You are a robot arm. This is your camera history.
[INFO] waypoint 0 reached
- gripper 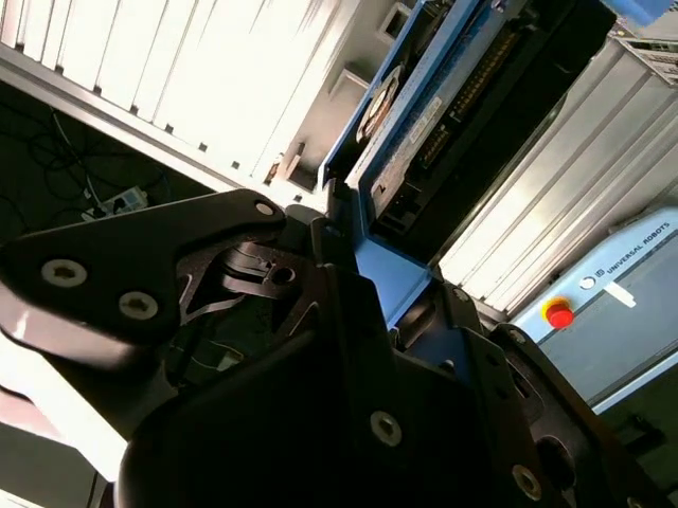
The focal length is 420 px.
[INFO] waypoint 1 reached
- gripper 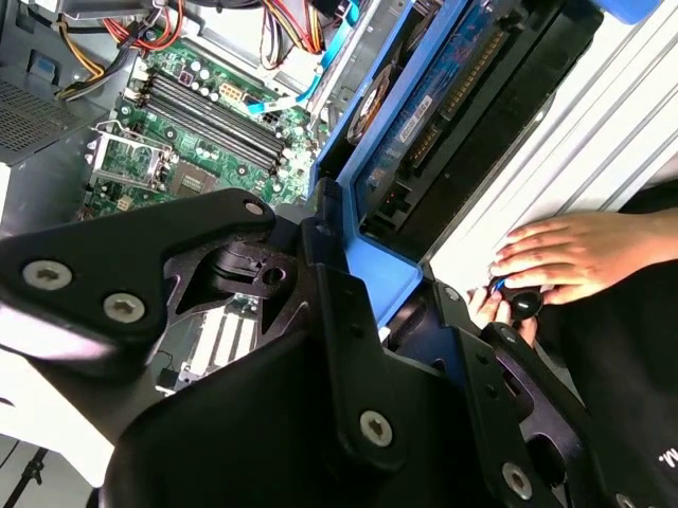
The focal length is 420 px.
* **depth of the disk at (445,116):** 12.6 centimeters.
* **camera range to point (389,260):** 13.4 centimeters.
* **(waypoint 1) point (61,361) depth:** 6.3 centimeters.
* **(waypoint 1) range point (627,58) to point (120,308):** 49.5 centimeters.
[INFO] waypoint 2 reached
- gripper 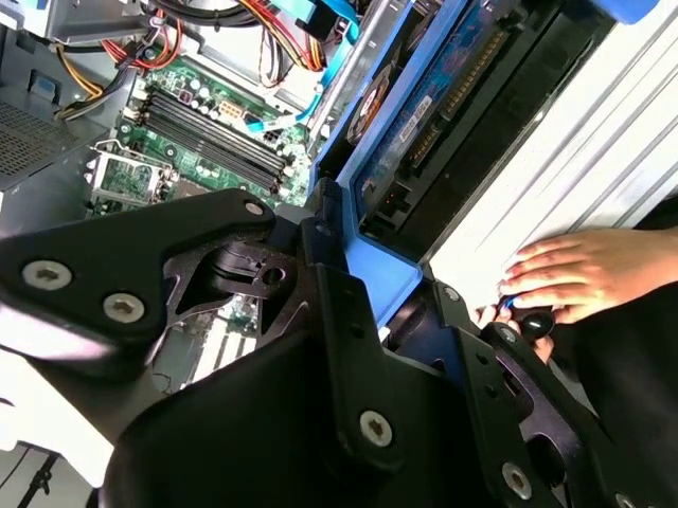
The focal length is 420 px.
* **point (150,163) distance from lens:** 39.6 centimeters.
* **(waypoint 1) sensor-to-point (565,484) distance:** 8.8 centimeters.
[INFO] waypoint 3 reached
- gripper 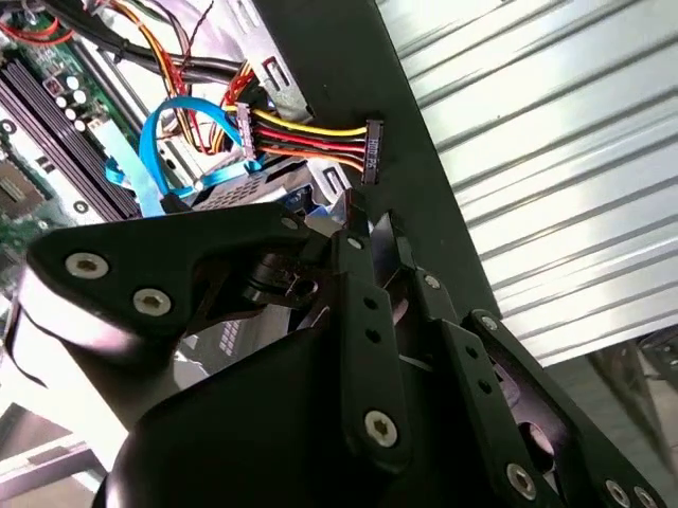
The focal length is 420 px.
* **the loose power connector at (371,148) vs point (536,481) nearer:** Point (536,481).
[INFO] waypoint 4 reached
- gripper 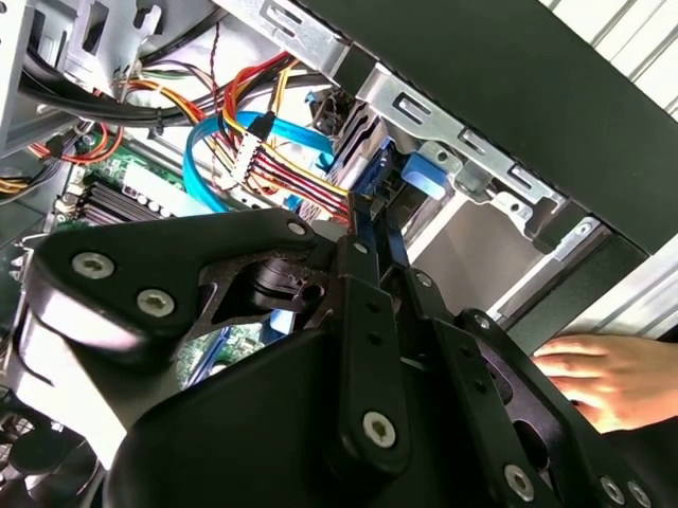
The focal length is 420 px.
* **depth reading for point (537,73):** 12.1 centimeters.
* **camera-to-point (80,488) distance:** 32.4 centimeters.
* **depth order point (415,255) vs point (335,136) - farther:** Point (335,136).
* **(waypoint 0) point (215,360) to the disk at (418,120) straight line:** 174.5 centimeters.
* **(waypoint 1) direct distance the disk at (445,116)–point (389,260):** 4.7 centimeters.
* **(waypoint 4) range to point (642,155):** 13.3 centimeters.
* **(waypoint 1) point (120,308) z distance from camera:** 6.6 centimeters.
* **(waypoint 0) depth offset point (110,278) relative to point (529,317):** -45.7 centimeters.
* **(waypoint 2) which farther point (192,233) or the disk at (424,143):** The disk at (424,143).
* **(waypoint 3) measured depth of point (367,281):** 10.6 centimeters.
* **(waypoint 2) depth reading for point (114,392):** 6.5 centimeters.
